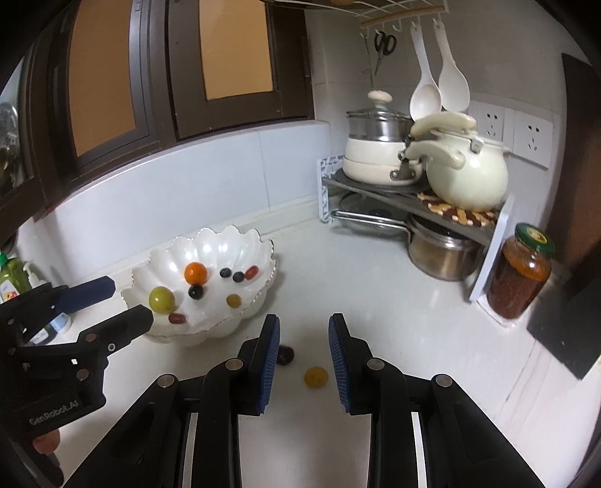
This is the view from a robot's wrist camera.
distance the point at (385, 145) and the point at (403, 275)
In millimeters, please. A rough figure will do. Digits only.
242
Order the scalloped bowl and the point at (318, 146) by distance to the camera: which is closest?
scalloped bowl
If you measured from the camera, would the point at (225, 396) or the point at (254, 102) be closer?
point at (225, 396)
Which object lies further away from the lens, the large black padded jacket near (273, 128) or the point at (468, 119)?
not in view
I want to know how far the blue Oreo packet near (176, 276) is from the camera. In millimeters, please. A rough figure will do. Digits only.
can't see any blue Oreo packet
Estimate depth: the desk near (394, 300). In millimeters, please. A rough figure will do. Digits only.
351
Point to a dark grape, then give the depth in millimeters.
(285, 354), 270 mm
